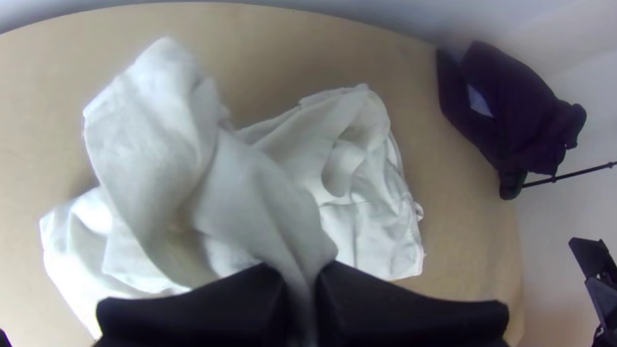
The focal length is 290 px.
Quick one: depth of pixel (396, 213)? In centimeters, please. About 28.1 cm
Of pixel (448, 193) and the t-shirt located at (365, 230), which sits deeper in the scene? Pixel (448, 193)
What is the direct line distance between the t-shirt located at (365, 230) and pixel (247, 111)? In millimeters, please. About 162 mm
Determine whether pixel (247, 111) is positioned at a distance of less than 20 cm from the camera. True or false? False
